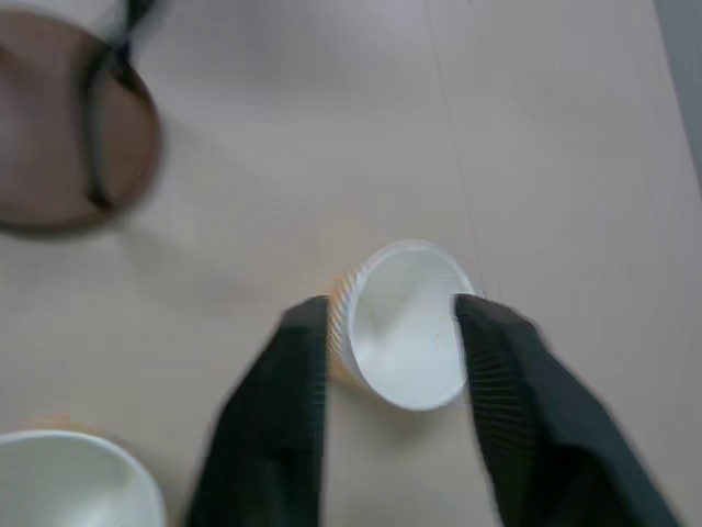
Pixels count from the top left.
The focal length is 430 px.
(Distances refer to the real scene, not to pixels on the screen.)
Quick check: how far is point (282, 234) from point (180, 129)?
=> Best guess: 8.4 centimeters.
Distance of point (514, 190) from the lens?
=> About 38.6 centimeters from the camera.
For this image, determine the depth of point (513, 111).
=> 40.1 centimeters or so.
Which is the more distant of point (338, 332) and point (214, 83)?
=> Farther: point (214, 83)
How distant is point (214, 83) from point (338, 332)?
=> Somewhere around 16.8 centimeters.
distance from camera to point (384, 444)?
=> 27.2 centimeters from the camera.
